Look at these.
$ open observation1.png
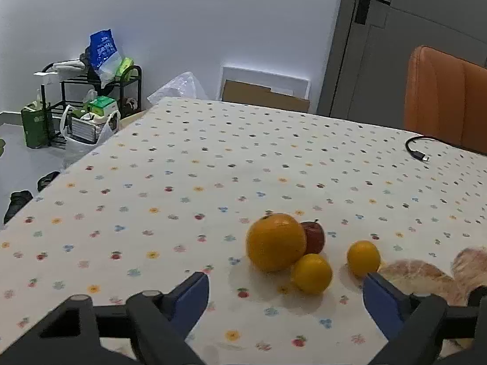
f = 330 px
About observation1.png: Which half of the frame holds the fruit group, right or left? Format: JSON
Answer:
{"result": "right"}
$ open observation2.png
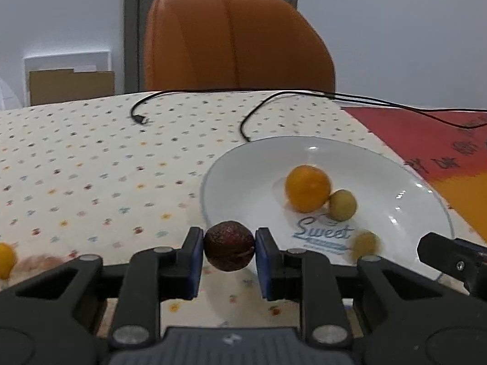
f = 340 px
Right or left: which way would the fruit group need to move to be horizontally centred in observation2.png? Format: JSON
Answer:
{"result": "right"}
